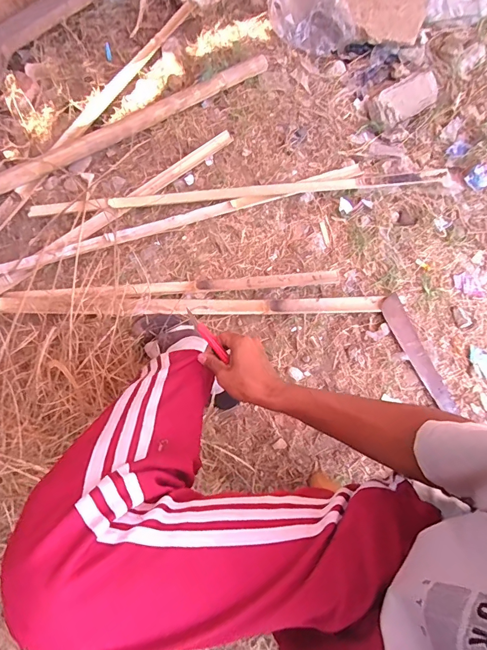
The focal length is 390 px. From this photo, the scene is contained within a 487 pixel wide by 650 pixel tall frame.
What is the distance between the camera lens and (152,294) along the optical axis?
0.82 m

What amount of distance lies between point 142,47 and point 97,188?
0.44 meters

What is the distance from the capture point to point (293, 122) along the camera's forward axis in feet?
3.18

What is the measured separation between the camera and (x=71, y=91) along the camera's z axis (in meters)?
0.98

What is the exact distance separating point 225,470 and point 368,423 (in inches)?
15.70

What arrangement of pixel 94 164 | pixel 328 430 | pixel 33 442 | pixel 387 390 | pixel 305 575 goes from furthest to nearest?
1. pixel 94 164
2. pixel 387 390
3. pixel 33 442
4. pixel 328 430
5. pixel 305 575

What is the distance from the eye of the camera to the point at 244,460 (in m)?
0.77

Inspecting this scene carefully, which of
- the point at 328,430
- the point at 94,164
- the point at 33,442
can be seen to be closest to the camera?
the point at 328,430

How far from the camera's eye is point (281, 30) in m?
1.07

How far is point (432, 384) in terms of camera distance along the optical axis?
31.21 inches

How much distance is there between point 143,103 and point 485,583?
1.11 m

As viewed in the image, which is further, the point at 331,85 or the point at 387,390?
the point at 331,85

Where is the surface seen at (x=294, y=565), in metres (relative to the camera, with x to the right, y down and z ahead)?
(0.045, 0.212, 0.348)

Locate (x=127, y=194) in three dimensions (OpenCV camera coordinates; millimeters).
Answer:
(-261, -293, 889)

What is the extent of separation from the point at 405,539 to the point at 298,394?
0.18 metres

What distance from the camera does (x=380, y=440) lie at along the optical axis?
1.410 ft

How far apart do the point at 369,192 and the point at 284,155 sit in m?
0.22

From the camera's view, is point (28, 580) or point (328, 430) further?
point (328, 430)

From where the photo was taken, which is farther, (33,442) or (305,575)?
(33,442)

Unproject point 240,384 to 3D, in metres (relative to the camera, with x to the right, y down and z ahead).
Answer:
(-0.004, 0.077, 0.513)

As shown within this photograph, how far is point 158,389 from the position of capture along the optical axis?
1.562 feet

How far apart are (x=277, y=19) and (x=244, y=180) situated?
0.51m

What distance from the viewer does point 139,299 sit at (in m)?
0.81
